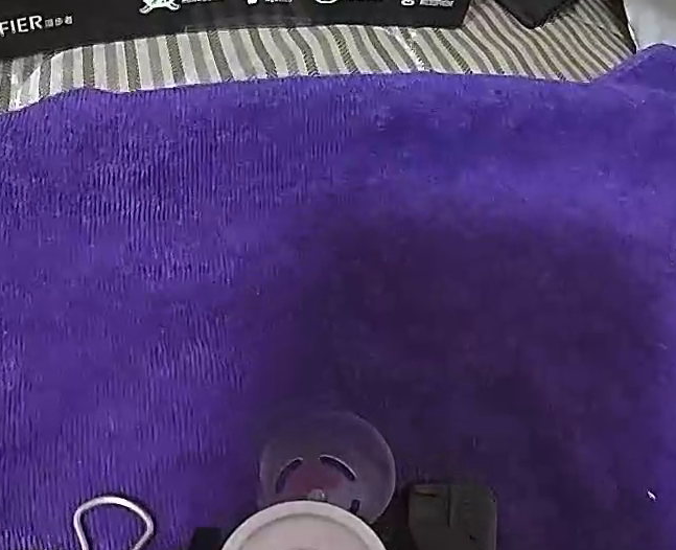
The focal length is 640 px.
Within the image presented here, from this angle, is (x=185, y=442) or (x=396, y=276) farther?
(x=396, y=276)

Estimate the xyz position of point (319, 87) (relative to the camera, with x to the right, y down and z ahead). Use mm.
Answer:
(-4, -49, 163)

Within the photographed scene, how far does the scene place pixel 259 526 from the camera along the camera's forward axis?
0.095m

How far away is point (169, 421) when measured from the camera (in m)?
0.138

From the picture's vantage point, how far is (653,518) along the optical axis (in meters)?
0.145

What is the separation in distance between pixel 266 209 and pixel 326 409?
56 mm

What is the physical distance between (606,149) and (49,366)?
0.179m

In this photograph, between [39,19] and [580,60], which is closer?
[39,19]

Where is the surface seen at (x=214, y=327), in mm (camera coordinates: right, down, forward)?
(-30, 13, 153)

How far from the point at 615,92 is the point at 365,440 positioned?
0.142 metres

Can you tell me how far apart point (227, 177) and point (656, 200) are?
14.8 cm

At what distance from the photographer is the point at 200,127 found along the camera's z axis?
0.156 m

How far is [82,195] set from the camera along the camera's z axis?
0.149 m

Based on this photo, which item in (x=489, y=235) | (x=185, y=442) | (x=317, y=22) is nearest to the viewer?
(x=185, y=442)

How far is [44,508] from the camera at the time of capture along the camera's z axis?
4.75 inches

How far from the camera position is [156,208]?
158mm

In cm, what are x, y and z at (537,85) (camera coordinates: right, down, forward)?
(6.1, -5.9, 18.5)

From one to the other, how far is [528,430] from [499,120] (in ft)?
0.294

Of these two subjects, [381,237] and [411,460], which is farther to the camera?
[381,237]

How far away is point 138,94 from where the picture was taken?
151 millimetres

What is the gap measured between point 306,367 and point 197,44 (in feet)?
0.464

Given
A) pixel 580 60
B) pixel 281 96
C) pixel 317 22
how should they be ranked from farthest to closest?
pixel 580 60, pixel 317 22, pixel 281 96

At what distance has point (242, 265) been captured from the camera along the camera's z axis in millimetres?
164
